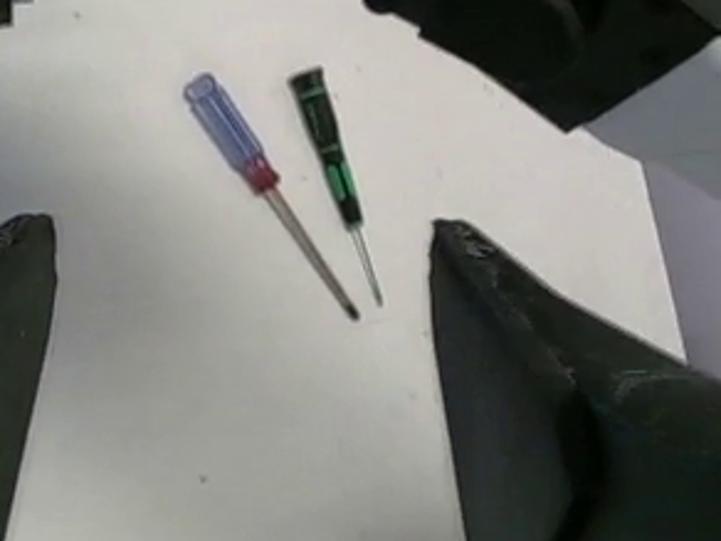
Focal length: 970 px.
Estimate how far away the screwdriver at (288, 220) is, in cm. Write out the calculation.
Physical size ≈ 16.9 cm
Endpoints: (195, 81), (354, 319)
Size in pixels = √((354 - 195)² + (319 - 81)²) = 286 px
Distance = focal length · physical size / size in pixels = 970 · 16.9 / 286 = 57.3 cm
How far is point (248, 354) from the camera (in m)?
0.517
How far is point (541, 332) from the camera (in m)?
0.096
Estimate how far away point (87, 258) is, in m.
0.469
